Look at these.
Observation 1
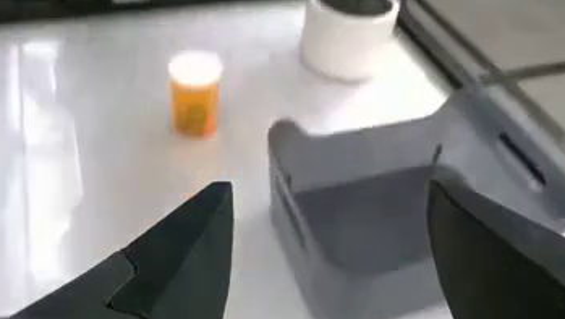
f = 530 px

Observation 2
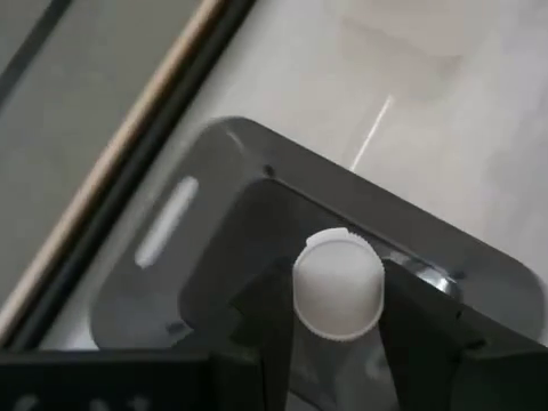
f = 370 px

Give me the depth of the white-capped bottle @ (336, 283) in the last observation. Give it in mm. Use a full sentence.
Looking through the camera, the white-capped bottle @ (336, 283) in the last observation is about 95 mm away.

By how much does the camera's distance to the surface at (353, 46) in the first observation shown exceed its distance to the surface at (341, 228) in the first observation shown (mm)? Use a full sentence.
Seen from the camera, the surface at (353, 46) in the first observation shown lies further off than the surface at (341, 228) in the first observation shown by about 102 mm.

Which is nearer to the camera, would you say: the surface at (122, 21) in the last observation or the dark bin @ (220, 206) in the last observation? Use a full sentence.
Of the surface at (122, 21) in the last observation and the dark bin @ (220, 206) in the last observation, the one in front from the camera's view is the dark bin @ (220, 206) in the last observation.

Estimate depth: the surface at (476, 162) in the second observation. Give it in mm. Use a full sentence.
The range from the camera to the surface at (476, 162) in the second observation is 250 mm.

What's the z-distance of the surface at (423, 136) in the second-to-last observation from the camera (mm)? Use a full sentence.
The camera sees the surface at (423, 136) in the second-to-last observation at a depth of 445 mm.

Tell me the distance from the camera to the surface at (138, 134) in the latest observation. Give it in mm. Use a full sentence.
Seen from the camera, the surface at (138, 134) in the latest observation lies at a depth of 283 mm.

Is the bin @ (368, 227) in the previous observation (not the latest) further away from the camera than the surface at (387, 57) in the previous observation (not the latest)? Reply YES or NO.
NO

